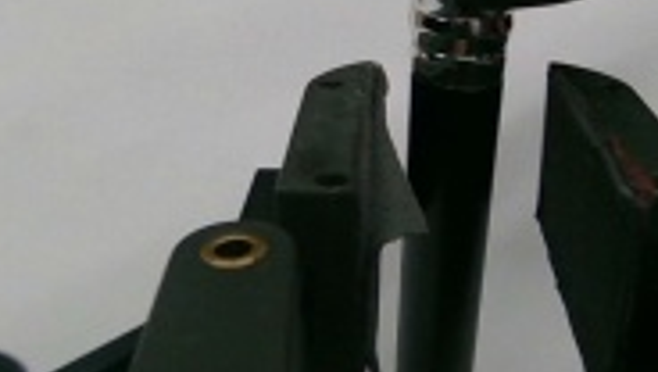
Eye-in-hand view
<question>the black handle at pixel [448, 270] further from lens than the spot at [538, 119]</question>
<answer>no</answer>
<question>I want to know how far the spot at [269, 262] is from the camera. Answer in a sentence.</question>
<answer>It's roughly 7.1 cm from the lens.</answer>
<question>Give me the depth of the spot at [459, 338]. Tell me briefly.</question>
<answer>Looks like 10.3 cm.</answer>
